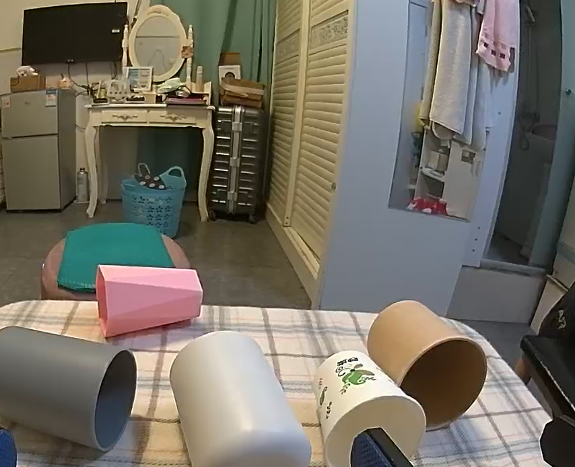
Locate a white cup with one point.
(238, 418)
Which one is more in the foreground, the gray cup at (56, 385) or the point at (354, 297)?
the gray cup at (56, 385)
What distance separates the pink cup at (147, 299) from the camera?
about 0.4m
